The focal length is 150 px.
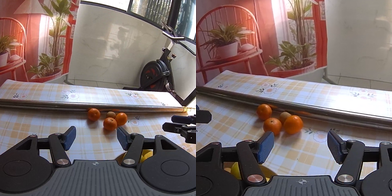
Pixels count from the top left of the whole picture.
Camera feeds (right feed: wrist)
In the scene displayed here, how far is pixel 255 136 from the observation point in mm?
307

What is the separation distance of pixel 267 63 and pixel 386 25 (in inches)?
38.98

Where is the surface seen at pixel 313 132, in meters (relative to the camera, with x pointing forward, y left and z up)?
(0.299, -0.038, -0.069)

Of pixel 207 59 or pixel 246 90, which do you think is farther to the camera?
pixel 207 59

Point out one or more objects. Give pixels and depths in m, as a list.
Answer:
- long metal pole (328,113): 0.302 m
- small brown kiwi (285,116): 0.317 m

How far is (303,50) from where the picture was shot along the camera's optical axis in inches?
41.67

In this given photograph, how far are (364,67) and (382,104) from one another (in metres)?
1.057

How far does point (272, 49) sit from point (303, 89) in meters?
0.647

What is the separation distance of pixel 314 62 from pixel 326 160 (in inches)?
38.46

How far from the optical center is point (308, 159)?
9.82 inches

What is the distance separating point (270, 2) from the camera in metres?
0.806

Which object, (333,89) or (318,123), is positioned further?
(333,89)

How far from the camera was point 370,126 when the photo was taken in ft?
0.883

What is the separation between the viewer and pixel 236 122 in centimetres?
35.0

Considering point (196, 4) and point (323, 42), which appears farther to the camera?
point (323, 42)

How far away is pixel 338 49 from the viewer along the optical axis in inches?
49.59

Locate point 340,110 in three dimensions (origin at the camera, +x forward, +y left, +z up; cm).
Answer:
(29.7, -9.2, -2.5)

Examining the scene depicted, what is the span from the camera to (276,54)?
39.83 inches
